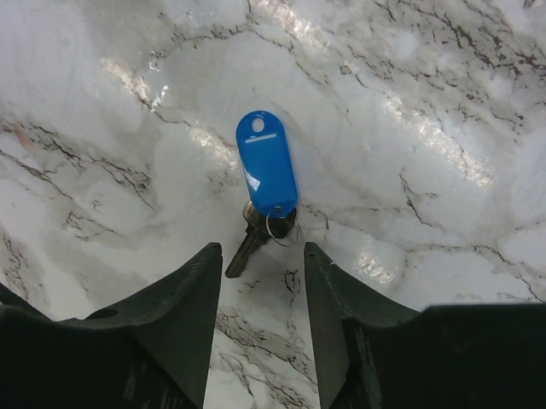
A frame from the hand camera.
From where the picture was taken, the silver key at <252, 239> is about 16 centimetres away.
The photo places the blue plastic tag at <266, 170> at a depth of 15 centimetres.
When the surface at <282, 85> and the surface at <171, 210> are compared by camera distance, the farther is the surface at <171, 210>.
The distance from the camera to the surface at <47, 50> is 15 centimetres.
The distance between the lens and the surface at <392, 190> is 15 centimetres.
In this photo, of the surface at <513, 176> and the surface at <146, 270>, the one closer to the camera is the surface at <513, 176>.
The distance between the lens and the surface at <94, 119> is 16 centimetres.
